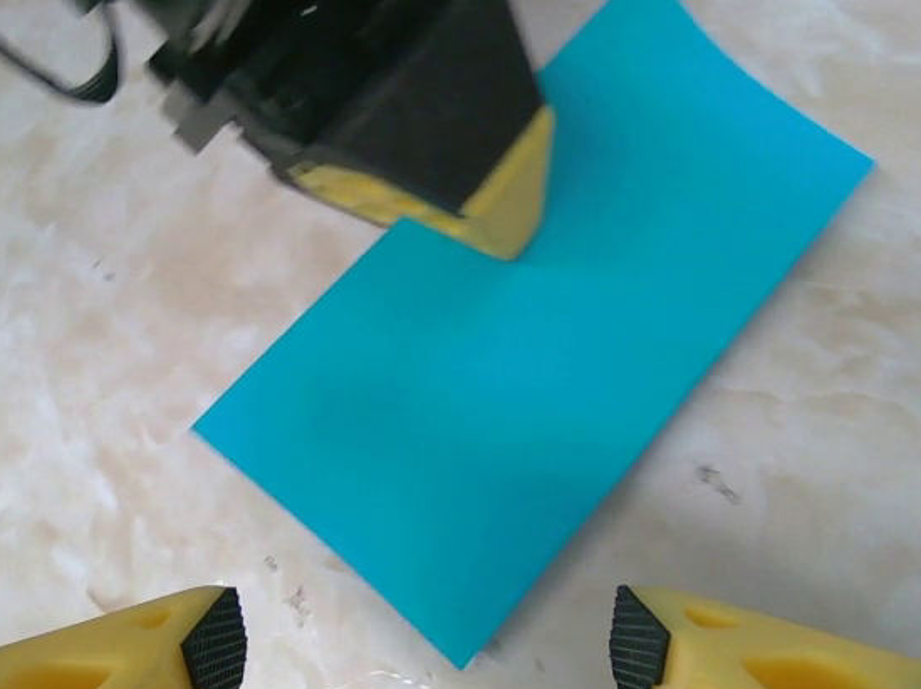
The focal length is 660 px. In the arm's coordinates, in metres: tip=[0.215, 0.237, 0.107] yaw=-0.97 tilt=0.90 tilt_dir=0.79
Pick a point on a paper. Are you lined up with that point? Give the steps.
Paper: pixel (542, 379)
Spot straight below the gripper: (507, 642)
Error right in the picture ≈ 0.015 m
Error up in the picture ≈ 0.066 m
Picture right, in the arm's axes = (cos(yaw), sin(yaw)) = (cos(-0.97), sin(-0.97)) = (0.565, -0.825)
Picture up, in the arm's axes = (-sin(yaw), cos(yaw)) = (0.825, 0.565)
Move = error right × picture right + error up × picture up = 0.015 × (0.565, -0.825) + 0.066 × (0.825, 0.565) = (0.063, 0.025) m
Target = tip + move = (0.215, 0.237) + (0.063, 0.025) = (0.278, 0.262) m
Distance to move = √(0.063² + 0.025²) = 0.068 m
Lined up (within 0.02 m)? 0.068 ≥ 0.02, so no
